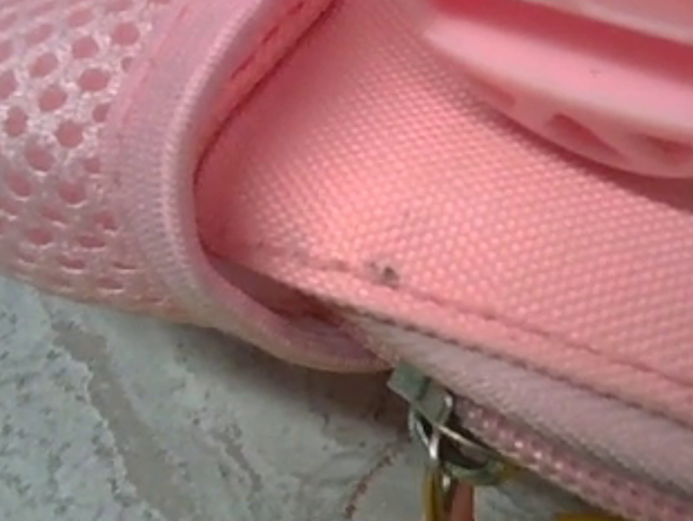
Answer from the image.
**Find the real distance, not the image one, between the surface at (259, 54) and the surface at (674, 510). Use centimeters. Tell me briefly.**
Roughly 4.7 cm.

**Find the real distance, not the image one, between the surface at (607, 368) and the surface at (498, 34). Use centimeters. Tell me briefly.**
Roughly 2.5 cm.

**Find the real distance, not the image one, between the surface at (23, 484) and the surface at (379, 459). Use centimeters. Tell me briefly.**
Roughly 4.7 cm.

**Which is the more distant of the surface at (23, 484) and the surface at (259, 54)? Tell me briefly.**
The surface at (23, 484).

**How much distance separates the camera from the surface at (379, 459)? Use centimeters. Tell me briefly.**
About 11.7 cm from the camera.

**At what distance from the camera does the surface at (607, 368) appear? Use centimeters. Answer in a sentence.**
I'd say 6.0 cm.

